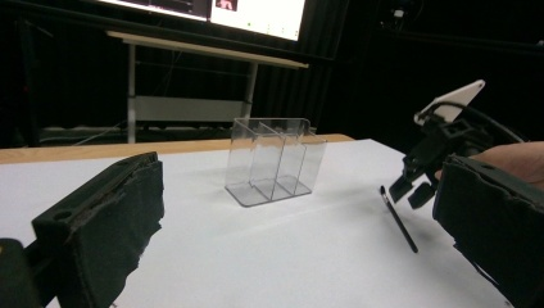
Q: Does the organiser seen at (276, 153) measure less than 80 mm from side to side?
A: No.
